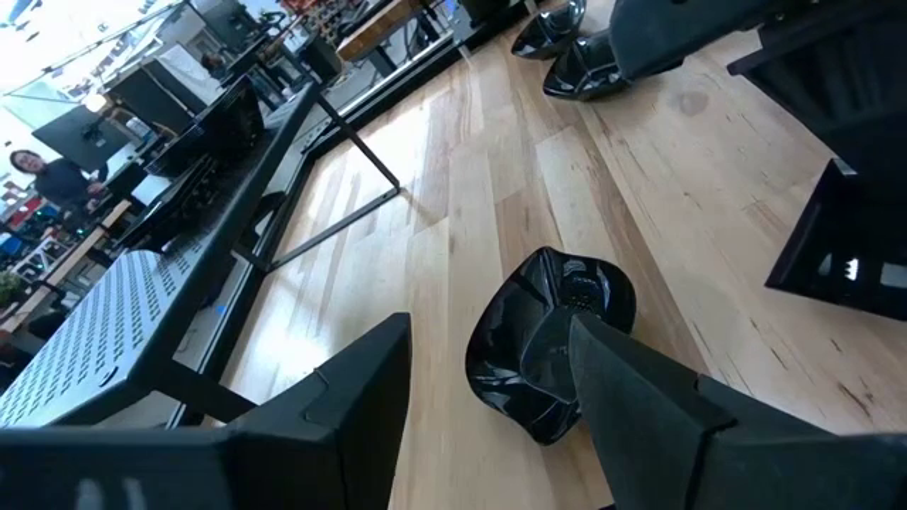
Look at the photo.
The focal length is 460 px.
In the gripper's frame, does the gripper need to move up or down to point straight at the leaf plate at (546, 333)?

Down.

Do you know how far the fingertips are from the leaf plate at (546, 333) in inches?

Roughly 5.5 inches.

